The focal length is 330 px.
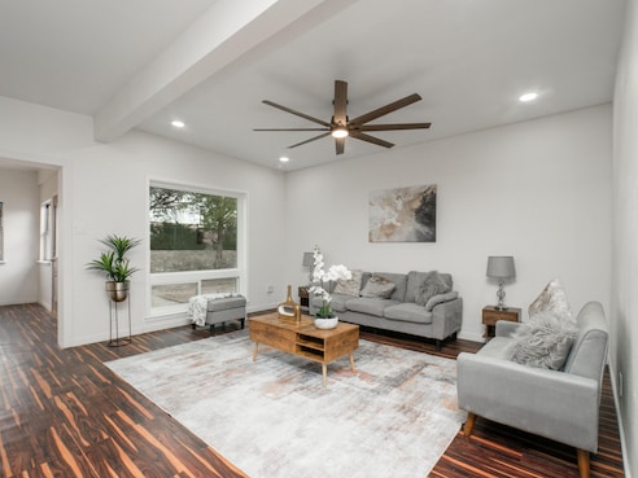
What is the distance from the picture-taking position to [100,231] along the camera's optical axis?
4.53 meters

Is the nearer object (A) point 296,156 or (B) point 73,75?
(B) point 73,75

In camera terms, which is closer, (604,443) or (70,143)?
(604,443)

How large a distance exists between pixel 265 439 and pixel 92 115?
4.53m

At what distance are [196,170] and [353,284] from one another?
3271mm

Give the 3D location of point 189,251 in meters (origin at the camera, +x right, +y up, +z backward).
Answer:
(-2.25, -0.24, -5.78)

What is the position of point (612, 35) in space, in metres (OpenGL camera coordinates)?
(2.26, 1.56, -2.58)

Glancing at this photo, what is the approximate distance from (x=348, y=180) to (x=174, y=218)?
3107 mm

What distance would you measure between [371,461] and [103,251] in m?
4.33

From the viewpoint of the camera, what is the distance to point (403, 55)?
2872 mm

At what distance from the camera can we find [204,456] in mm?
2043

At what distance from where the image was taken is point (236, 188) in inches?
246

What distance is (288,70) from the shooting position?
10.3ft

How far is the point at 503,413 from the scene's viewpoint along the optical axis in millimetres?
2072

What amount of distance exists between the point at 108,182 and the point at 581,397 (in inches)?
215

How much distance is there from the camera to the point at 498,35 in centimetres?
260

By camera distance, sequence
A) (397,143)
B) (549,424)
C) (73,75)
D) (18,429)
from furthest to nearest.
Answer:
(397,143)
(73,75)
(18,429)
(549,424)

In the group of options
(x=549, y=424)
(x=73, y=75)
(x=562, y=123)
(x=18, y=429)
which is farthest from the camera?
(x=562, y=123)

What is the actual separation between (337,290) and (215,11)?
4258mm

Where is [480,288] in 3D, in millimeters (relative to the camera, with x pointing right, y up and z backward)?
(2256, -697, -4604)

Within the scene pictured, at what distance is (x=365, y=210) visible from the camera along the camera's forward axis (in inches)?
233

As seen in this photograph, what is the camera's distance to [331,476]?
186 cm
